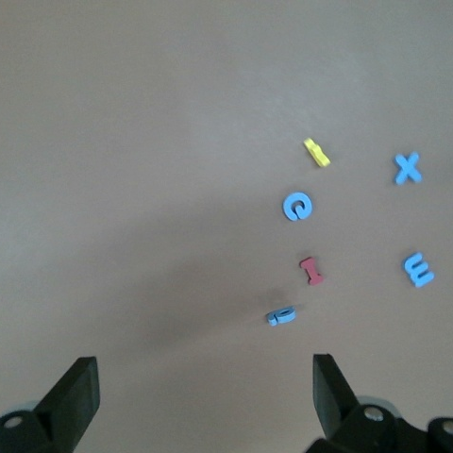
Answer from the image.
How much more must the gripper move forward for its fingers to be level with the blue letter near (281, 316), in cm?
25.7 cm or so.
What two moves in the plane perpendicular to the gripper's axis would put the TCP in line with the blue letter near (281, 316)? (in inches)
The gripper should go 2.9 in right and 2.9 in down.
